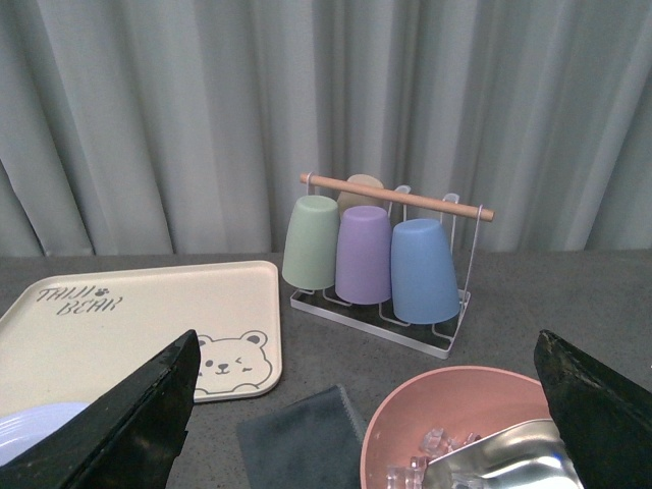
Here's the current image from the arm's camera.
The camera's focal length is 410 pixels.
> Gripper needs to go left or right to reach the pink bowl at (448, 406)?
right
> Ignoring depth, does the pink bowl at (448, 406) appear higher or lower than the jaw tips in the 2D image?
lower
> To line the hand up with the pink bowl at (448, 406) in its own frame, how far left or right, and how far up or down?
right: 9.9 centimeters and down: 22.8 centimeters
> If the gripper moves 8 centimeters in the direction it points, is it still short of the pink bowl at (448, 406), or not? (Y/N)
Y
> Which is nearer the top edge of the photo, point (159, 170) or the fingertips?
point (159, 170)
